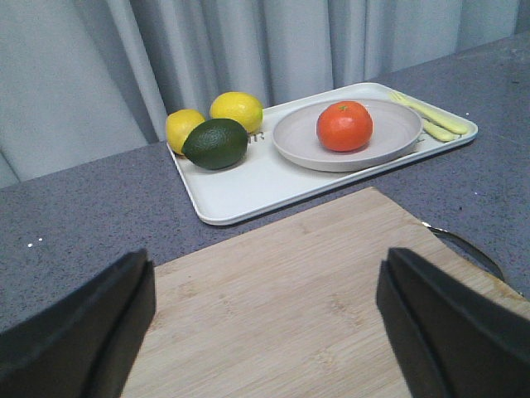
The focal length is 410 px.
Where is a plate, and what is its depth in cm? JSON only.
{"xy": [398, 124], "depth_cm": 57.6}
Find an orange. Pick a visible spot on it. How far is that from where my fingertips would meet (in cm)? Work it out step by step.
Where the fingertips would meet: pixel (264, 298), depth ≈ 11.6 cm
Orange: pixel (344, 124), depth ≈ 49.9 cm
Forward = object depth - fingertip depth = 49.9 - 11.6 = 38.3 cm
Right of the fingertips ≈ 9.7 cm
Down from the fingertips ≈ -10.3 cm
Distance = sqrt(forward^2 + right^2 + down^2) = sqrt(38.3^2 + 9.7^2 + (-10.3)^2) = 40.8 cm
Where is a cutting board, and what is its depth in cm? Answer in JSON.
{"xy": [267, 313], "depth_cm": 31.3}
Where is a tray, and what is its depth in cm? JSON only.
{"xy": [266, 182], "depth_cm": 49.7}
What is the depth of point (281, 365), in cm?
27.5
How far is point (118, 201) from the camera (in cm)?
51.1
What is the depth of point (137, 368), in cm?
28.7
